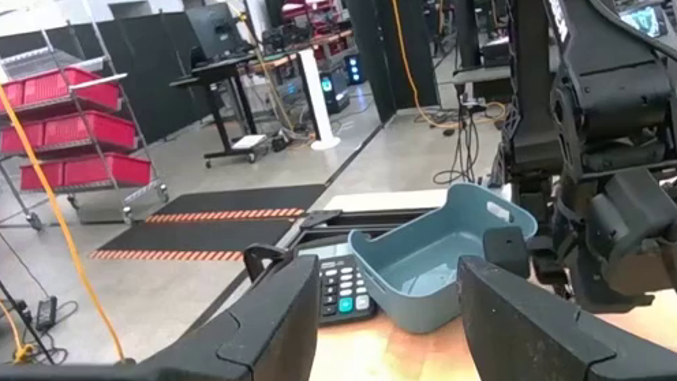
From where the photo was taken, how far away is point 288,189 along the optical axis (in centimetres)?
344.8

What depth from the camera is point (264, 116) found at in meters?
5.444

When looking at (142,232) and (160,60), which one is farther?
(160,60)

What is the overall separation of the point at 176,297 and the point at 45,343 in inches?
26.76

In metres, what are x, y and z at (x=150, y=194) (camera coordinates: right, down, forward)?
(-1.701, 0.038, 4.079)

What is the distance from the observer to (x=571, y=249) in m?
0.391

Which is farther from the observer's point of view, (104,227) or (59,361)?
(104,227)

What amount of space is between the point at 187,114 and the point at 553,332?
20.037 ft

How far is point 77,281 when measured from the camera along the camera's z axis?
2874 mm

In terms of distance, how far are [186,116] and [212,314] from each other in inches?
162.93

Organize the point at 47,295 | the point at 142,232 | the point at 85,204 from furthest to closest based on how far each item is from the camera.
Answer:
the point at 85,204, the point at 142,232, the point at 47,295

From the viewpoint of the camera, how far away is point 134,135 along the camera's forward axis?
3.766 metres

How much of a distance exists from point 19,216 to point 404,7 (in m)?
3.902

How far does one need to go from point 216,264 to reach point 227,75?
211.4cm

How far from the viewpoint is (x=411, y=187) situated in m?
2.912

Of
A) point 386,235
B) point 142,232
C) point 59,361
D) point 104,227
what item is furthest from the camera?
point 104,227

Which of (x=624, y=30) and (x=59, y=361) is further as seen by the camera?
(x=59, y=361)

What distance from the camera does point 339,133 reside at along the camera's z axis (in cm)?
459.7

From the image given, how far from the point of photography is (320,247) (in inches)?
25.93

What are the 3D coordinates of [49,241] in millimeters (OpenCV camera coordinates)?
(-2372, 416, 3704)

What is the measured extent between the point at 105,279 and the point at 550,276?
2920 millimetres

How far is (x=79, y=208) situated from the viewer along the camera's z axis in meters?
4.103

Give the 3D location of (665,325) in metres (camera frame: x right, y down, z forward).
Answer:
(0.322, 0.133, 0.417)
